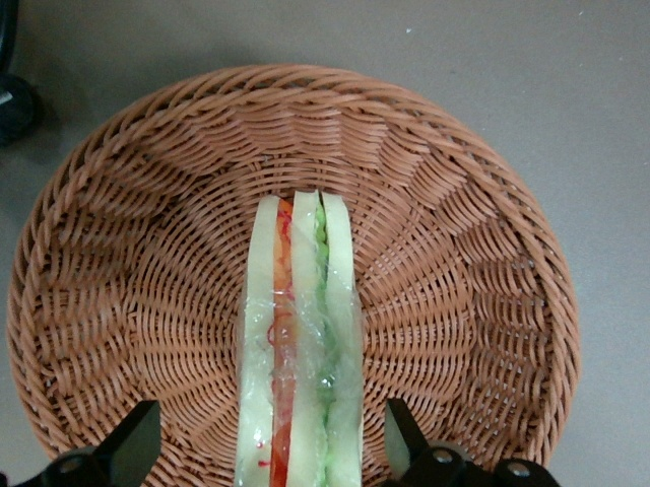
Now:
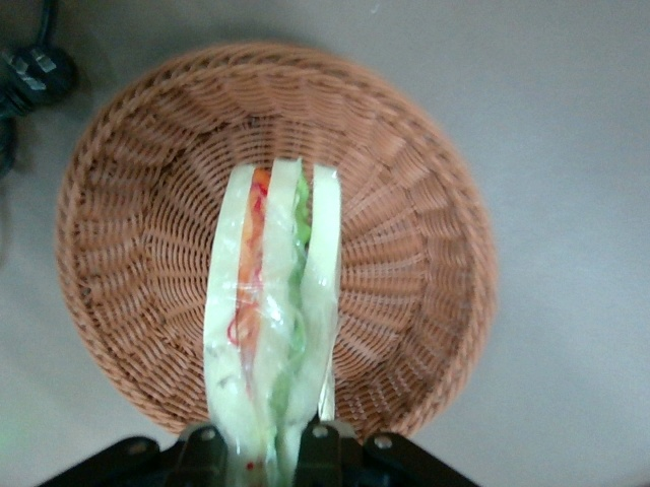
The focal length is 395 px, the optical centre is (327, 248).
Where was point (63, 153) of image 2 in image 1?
[20, 204]
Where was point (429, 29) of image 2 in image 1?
[472, 51]
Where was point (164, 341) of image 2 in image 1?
hidden
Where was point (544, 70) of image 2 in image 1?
[605, 95]
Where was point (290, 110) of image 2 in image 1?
[314, 145]
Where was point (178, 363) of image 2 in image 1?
[170, 460]
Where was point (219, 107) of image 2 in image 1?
[226, 143]
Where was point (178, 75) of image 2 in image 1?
[178, 104]
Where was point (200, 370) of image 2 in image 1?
[199, 466]
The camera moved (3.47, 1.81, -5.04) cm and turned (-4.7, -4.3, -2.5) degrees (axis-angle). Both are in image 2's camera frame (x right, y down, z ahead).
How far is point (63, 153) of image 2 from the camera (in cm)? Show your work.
In image 1: (20, 204)
Lens distortion: small
With the camera's turn undone = (20, 204) rotated by (4.7, 4.3, 2.5) degrees = (64, 162)
Shift in y = 162 - 153 = 9 px, too small to triangulate
Depth by eye ~ 30.4 cm
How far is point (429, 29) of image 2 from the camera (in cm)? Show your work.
In image 1: (472, 51)
Lens distortion: small
With the camera's turn undone = (472, 51) rotated by (4.7, 4.3, 2.5) degrees = (524, 9)
Shift in x = 524 - 429 = 95 px
Pixels from centre = 524 - 327 = 197 px
Depth = (focal length * move right - pixels from centre * move ahead) / shift = (395 * 3.47 - 197 * (-5.04)) / 95 = (1370.65 - (-992.88)) / 95 = 2363.53 / 95 = 24.9 cm
